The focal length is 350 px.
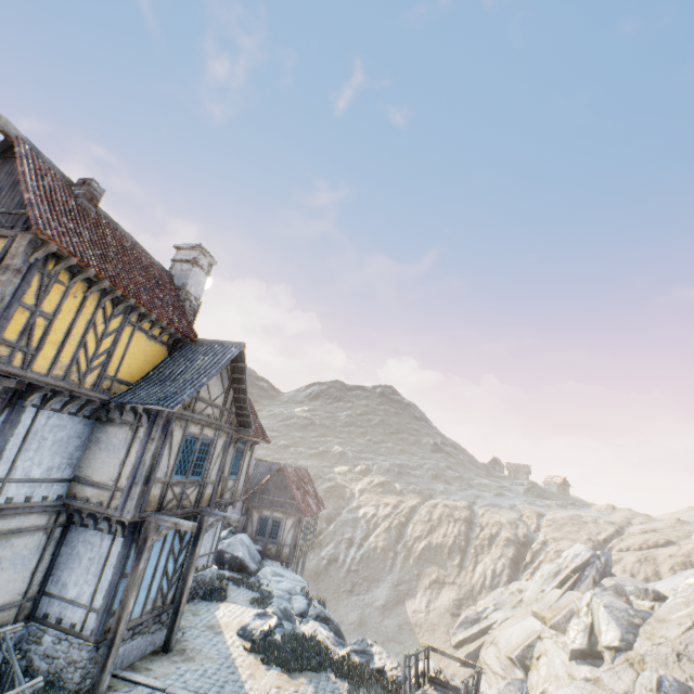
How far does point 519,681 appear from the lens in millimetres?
26359

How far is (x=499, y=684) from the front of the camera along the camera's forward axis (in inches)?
1062

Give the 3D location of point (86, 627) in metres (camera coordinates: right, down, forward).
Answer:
(-6.86, 7.37, 9.12)

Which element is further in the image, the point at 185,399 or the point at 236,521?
the point at 236,521

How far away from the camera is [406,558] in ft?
153

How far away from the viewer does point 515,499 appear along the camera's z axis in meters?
73.6

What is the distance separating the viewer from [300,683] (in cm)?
1051

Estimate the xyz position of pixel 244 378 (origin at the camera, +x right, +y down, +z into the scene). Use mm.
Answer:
(-4001, 1249, 13547)

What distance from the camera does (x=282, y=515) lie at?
2405 cm

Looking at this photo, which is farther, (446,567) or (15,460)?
(446,567)

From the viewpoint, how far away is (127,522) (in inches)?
392

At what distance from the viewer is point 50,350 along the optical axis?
8.54 meters

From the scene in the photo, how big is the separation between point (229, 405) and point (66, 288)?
21.8 feet

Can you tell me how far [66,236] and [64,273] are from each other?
2.97ft

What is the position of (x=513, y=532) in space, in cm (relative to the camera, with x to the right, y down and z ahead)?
(2464, 2753, 5138)

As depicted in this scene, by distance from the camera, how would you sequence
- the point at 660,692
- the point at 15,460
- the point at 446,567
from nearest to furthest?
1. the point at 15,460
2. the point at 660,692
3. the point at 446,567

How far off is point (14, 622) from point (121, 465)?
14.5 feet

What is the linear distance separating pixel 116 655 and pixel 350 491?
5969 centimetres

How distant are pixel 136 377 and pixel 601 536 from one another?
2503 inches

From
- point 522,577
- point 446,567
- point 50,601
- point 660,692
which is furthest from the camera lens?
point 446,567

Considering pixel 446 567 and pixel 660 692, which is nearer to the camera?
pixel 660 692

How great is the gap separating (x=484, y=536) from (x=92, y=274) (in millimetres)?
57020

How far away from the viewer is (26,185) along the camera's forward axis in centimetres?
834
